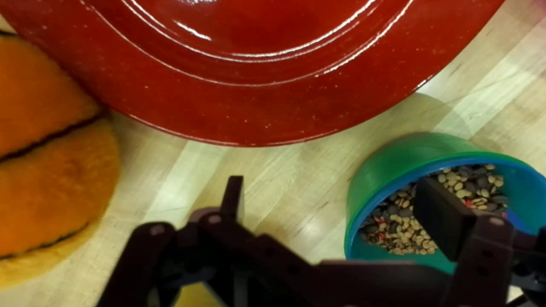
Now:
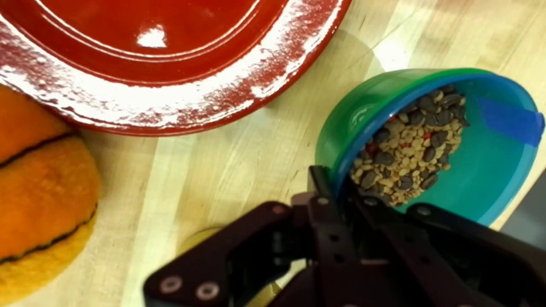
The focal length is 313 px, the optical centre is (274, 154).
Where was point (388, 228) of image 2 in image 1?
on the gripper
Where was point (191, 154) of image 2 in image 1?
[222, 159]
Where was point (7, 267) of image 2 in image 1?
[4, 264]
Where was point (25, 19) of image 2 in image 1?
out of view
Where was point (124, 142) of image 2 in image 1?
[154, 129]
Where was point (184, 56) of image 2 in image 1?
[247, 58]
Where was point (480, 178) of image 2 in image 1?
hidden
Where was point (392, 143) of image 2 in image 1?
hidden
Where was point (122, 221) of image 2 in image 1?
[131, 205]
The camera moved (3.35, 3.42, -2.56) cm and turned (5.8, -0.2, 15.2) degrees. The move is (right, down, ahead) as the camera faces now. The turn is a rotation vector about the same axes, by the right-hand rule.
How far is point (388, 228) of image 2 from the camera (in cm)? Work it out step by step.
Match in image 1: it moves with the camera, so can't triangulate
Estimated depth ≈ 10.2 cm
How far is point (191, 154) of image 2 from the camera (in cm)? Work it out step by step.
Match in image 1: (222, 159)
Lens distortion: small
Corrected for the turn = (222, 159) rotated by (-5.8, 0.2, -15.2) degrees = (230, 204)
Disparity in y = 204 - 154 = 50 px
Pixels from centre = 204 - 154 = 50 px
Depth = (focal length · move down - pixels from centre · move ahead) / disparity = (313 · 3.42 - 50 · (-2.56)) / 50 = (1070.46 - (-128)) / 50 = 1198.46 / 50 = 24.0 cm
